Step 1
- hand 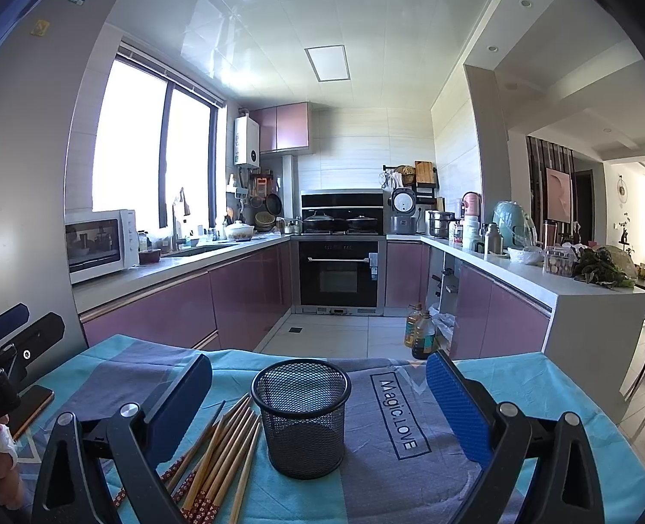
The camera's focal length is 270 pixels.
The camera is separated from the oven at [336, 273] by 2.45 m.
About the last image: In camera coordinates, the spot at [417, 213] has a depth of 2.64 m.
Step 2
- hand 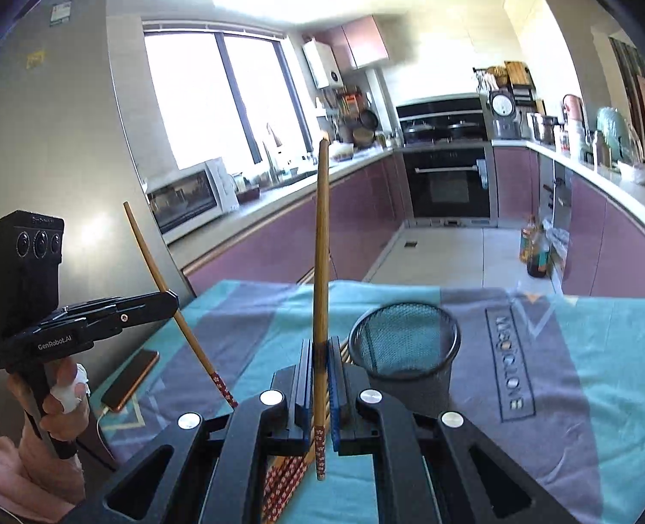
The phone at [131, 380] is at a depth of 0.33 m.
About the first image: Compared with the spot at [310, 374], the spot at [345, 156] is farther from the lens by 2.53 m.
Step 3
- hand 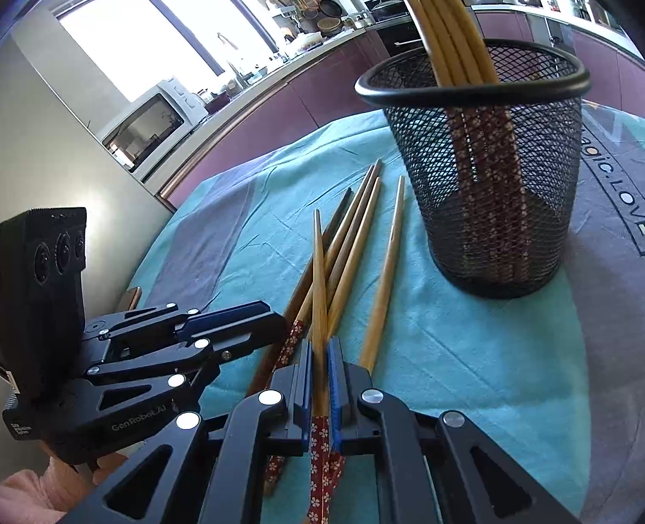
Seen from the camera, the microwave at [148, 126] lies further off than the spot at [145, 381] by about 0.57 m.
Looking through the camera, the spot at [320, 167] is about 0.25 m away.
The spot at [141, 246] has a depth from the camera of 0.44 m.
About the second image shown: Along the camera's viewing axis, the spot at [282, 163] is 1.71 m out.
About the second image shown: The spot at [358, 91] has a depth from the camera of 2.38 m.
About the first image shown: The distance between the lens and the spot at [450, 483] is 0.16 m.
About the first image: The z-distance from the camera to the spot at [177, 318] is 0.91 m.
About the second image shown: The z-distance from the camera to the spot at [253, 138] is 1.71 m.
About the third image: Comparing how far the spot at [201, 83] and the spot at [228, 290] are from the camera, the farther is the spot at [201, 83].
